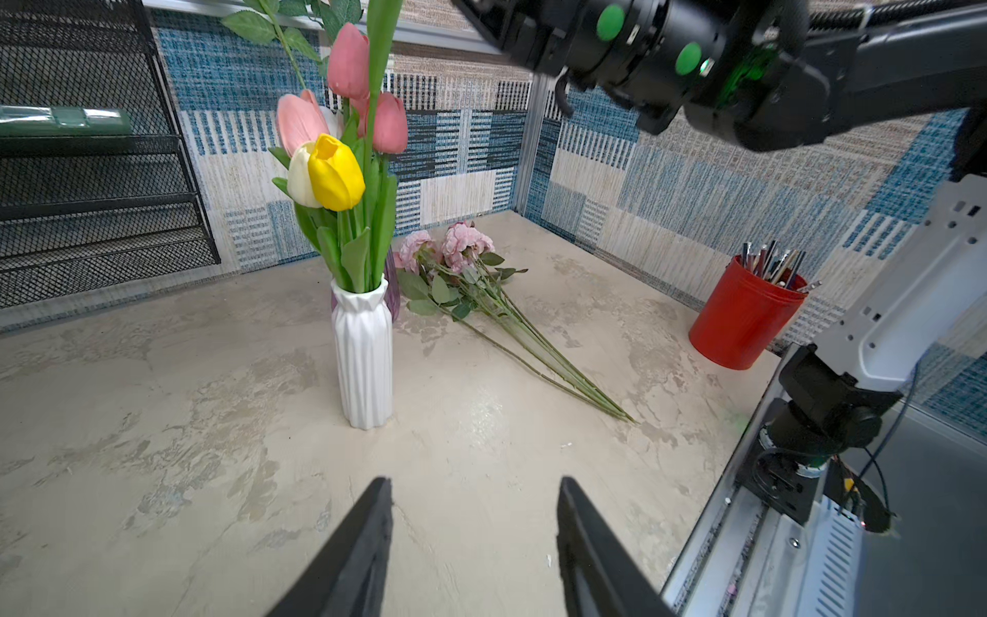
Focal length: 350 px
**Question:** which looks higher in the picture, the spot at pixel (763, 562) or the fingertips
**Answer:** The fingertips

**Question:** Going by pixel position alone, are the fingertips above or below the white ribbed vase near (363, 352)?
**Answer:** Below

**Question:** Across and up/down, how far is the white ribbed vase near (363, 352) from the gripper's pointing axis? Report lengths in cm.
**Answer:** Left 11.4 centimeters and down 11.4 centimeters

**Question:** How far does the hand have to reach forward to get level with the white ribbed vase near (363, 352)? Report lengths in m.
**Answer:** About 0.225 meters

